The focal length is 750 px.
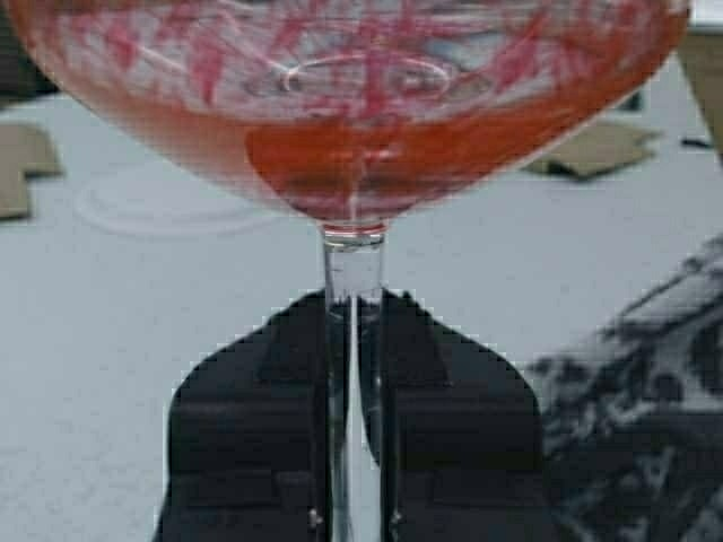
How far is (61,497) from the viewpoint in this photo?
0.330 metres

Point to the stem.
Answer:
(353, 328)

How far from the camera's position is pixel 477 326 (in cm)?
47.2

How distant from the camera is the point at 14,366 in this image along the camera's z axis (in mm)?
423

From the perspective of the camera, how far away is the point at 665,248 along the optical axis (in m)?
0.589

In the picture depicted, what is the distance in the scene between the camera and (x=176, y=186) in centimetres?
69.3

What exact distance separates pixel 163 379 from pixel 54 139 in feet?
1.731

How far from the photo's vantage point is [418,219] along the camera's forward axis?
2.071 ft

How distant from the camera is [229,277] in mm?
530

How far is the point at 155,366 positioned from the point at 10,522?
0.126m

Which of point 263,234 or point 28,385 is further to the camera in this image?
point 263,234

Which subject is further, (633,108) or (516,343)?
(633,108)

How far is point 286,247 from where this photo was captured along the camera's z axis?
0.576m

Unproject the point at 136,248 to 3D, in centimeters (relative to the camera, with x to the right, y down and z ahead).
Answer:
(-17.4, -3.4, 57.1)

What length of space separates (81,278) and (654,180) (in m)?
0.541

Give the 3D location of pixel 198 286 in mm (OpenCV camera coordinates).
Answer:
(-115, -5, 516)

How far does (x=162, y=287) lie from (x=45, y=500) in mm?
209

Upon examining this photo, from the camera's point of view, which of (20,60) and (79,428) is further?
(20,60)
